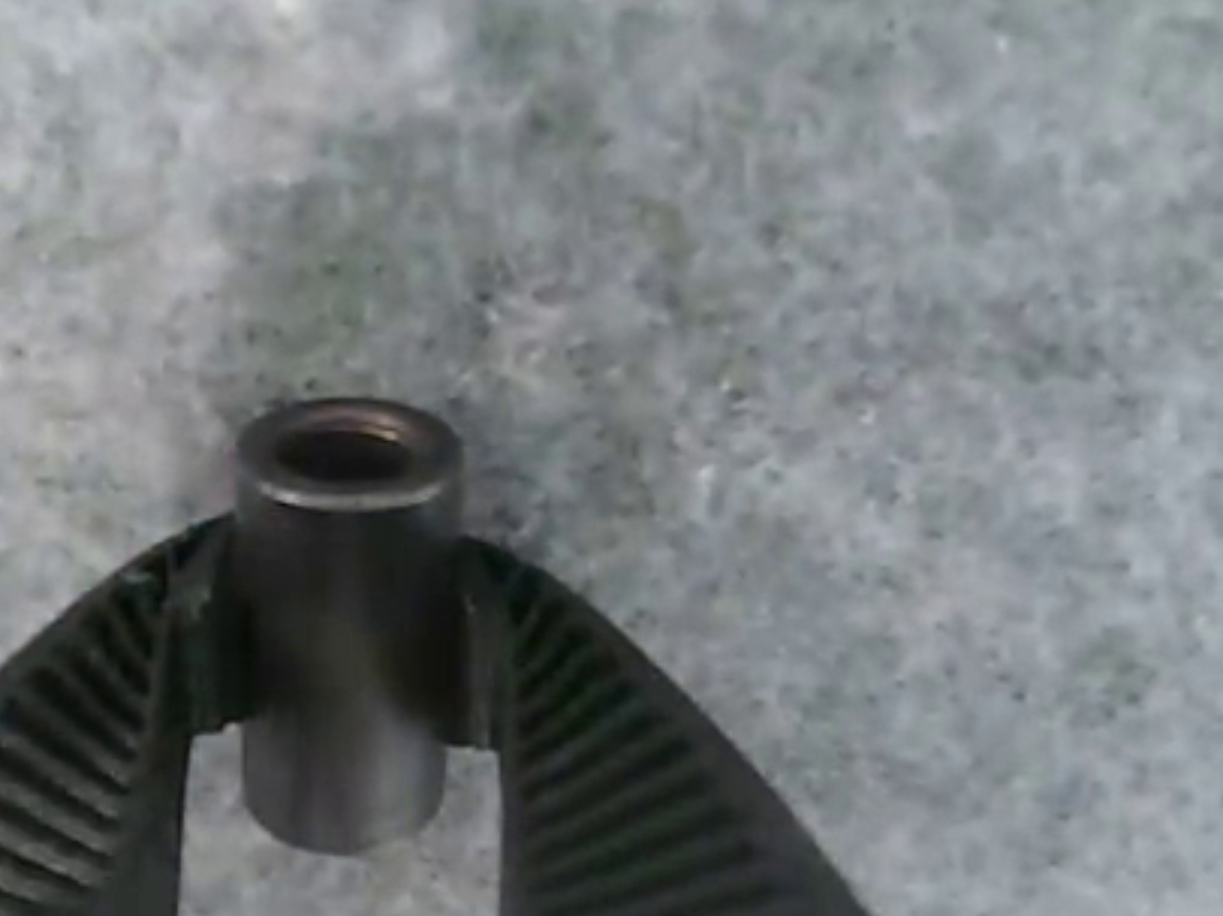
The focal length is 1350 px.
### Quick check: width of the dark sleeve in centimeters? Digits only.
2

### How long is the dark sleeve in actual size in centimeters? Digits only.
4

